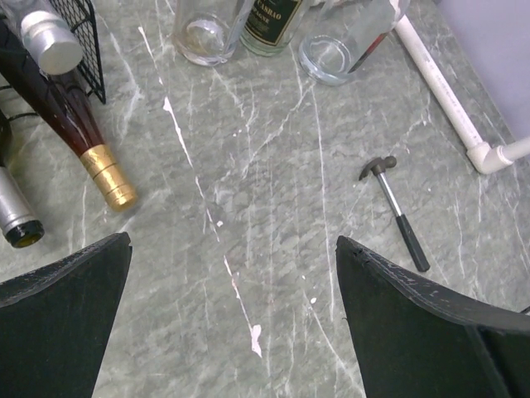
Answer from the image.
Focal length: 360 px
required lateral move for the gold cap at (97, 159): Left.
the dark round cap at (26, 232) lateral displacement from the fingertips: Left: 17.6 centimetres.
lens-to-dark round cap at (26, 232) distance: 29.2 centimetres.
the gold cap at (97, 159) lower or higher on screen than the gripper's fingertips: Higher.
